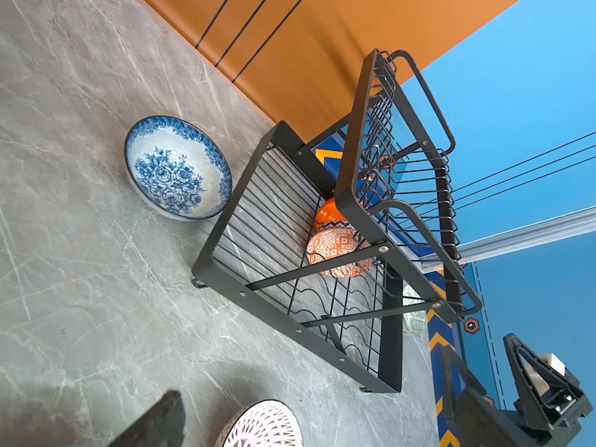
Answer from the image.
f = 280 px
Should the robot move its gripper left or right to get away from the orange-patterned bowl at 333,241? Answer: Left.
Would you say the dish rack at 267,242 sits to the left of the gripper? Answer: Yep.
